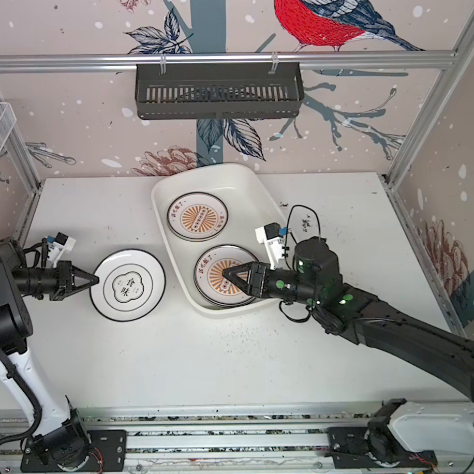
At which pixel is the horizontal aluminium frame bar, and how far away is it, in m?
(414, 61), 0.941 m
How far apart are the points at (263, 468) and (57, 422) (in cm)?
40.6
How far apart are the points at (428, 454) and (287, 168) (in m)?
0.820
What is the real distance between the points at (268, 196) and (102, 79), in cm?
55.9
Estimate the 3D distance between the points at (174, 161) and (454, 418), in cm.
93.9
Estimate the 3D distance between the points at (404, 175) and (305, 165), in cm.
31.7
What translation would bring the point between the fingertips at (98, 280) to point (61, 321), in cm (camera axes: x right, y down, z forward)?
-8.0, 9.3, -2.0
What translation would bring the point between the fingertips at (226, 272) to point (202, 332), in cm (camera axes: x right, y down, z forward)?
-4.8, 16.4, 12.4
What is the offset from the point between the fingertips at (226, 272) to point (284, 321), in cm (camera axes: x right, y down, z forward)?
15.7, 14.3, 14.3
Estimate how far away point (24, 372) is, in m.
0.566
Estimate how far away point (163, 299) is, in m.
0.855
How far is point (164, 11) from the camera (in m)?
0.884
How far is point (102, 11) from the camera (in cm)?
87.9
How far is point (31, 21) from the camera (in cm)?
89.8
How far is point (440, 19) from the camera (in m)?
0.891
